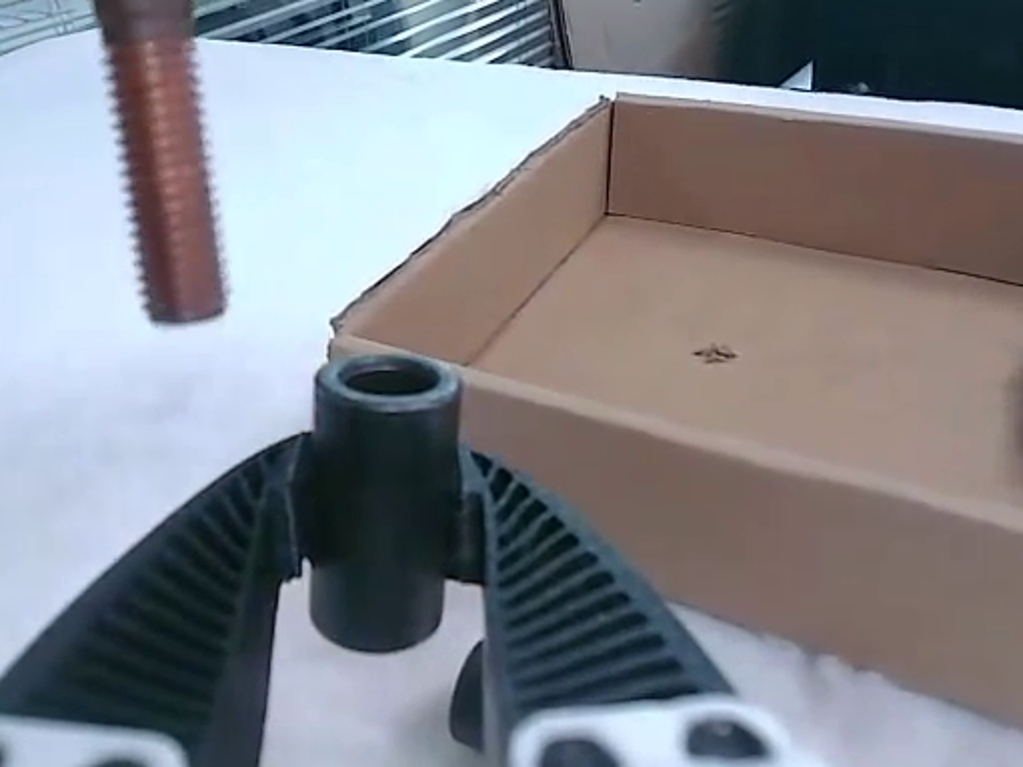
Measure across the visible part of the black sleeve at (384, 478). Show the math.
True span ~ 4.0 cm
Edges: (373, 356), (400, 649)
Apparent span = sqrt((400 - 373)**2 + (649 - 356)**2) = 294 px
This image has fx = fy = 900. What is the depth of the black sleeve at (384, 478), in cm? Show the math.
Depth = focal length * true span / apparent span = 900 * 4.0 / 294 = 12.2 cm
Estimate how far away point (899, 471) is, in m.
0.20
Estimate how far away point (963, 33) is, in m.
0.73
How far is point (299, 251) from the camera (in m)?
0.32
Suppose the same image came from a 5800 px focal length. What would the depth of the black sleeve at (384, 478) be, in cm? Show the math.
Depth = focal length * true span / apparent span = 5800 * 4.0 / 294 = 78.9 cm
